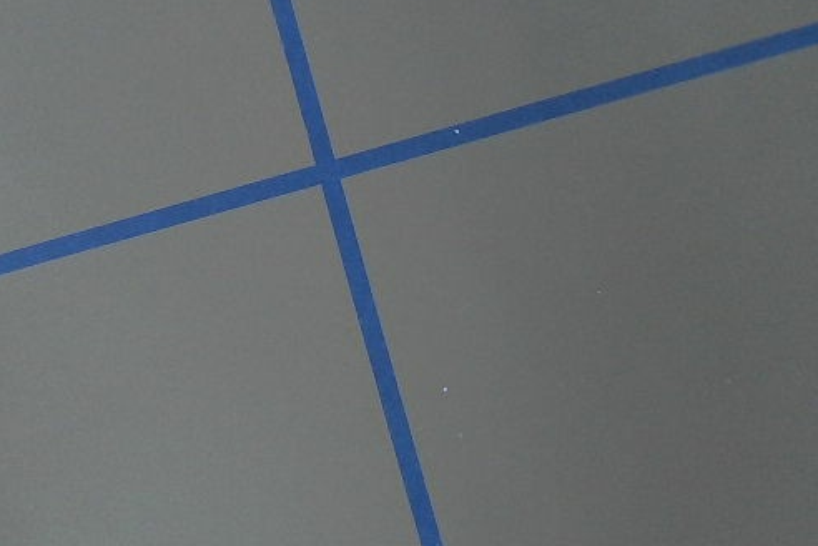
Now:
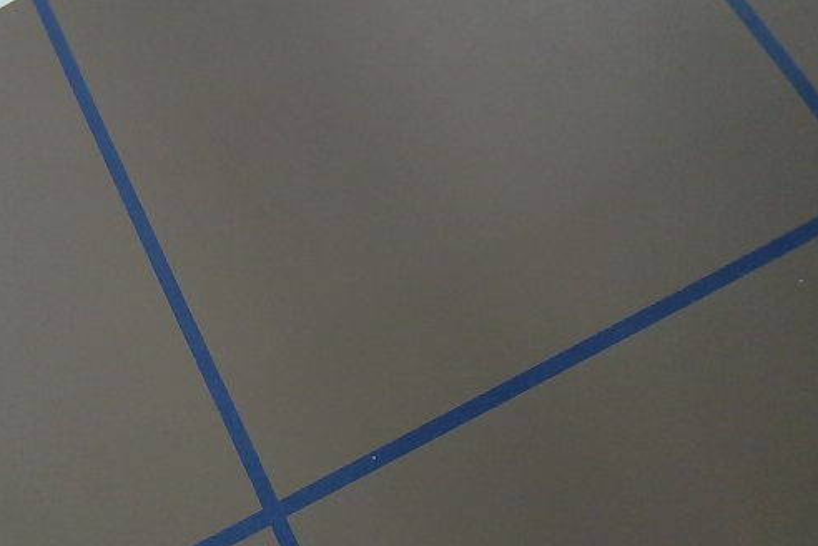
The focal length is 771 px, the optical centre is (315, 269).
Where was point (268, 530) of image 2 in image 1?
[317, 187]
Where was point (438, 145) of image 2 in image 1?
out of view
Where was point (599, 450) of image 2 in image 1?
[717, 172]
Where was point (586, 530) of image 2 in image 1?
[677, 255]
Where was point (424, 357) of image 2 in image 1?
[542, 27]
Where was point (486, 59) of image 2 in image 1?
out of view
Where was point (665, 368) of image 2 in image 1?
out of view
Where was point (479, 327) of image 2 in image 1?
[616, 4]
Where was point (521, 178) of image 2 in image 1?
out of view
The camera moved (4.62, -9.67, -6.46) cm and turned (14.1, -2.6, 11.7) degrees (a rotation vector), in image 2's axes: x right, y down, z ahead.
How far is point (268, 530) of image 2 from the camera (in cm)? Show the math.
Match in image 1: (317, 187)
Lens distortion: small
Without the rotation = (317, 187) rotated by (-14.1, 2.6, -11.7) degrees = (355, 374)
Disparity in y = 374 - 530 = -156 px
Pixels from centre = 374 - 269 = 105 px
Depth = (focal length × move down - pixels from centre × move ahead) / disparity = (771 × (-9.67) - 105 × (-6.46)) / (-156) = (-7455.57 - (-678.3)) / (-156) = -6777.27 / (-156) = 43.4 cm
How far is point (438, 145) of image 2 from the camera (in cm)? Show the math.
Match in image 1: out of view, so can't triangulate
Estimated depth ≈ 48.1 cm
